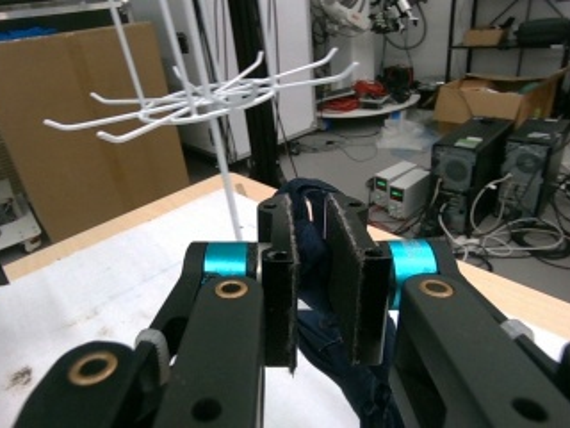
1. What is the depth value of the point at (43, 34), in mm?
1577 mm
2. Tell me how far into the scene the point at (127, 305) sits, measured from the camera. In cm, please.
39.5 cm
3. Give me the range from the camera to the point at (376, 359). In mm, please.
86 mm
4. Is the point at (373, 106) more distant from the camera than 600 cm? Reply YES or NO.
NO
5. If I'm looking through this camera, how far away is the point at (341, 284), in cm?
9.6 cm
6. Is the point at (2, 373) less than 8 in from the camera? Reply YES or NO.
NO
